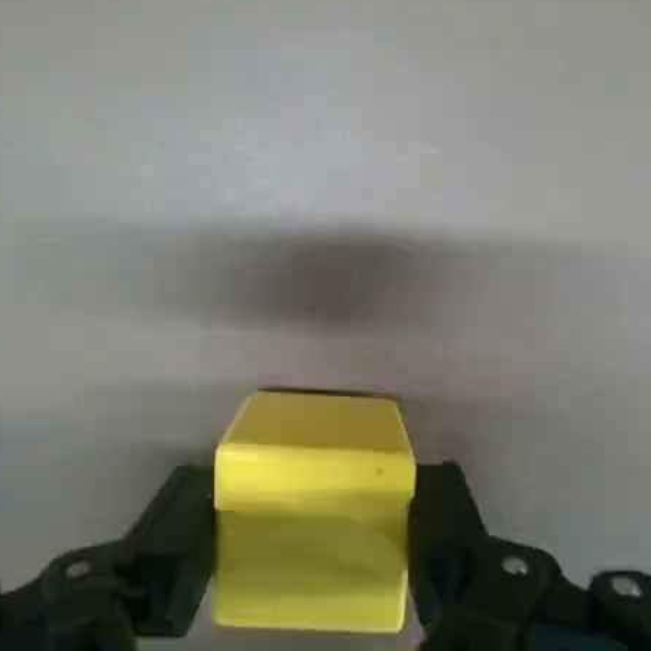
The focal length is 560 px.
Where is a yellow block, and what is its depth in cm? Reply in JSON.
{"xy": [313, 469], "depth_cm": 12.5}
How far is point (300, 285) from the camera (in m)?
0.186
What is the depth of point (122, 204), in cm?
18.0
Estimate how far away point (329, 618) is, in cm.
13.0
